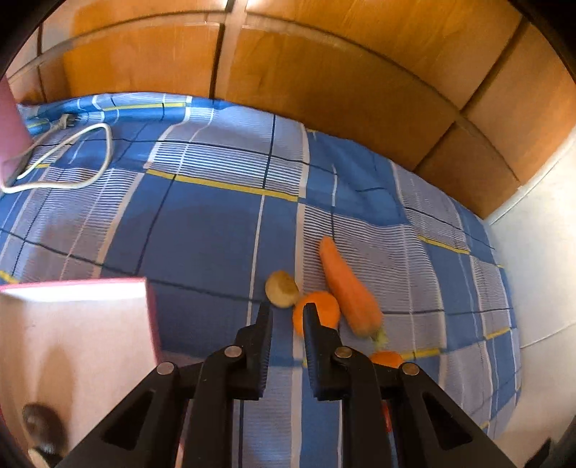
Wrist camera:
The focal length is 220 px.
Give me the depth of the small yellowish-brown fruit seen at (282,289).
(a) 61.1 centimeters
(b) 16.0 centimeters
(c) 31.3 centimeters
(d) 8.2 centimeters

(b) 16.0 centimeters

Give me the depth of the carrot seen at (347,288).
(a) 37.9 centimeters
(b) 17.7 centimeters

(b) 17.7 centimeters

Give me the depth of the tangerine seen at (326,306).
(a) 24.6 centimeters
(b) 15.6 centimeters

(b) 15.6 centimeters

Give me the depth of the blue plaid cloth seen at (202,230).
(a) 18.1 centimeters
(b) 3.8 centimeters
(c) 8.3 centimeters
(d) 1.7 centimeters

(a) 18.1 centimeters

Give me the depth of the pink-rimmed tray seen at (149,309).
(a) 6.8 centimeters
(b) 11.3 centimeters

(b) 11.3 centimeters

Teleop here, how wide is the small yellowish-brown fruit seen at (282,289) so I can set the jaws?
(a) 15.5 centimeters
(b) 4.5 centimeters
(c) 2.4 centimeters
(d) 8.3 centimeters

(c) 2.4 centimeters

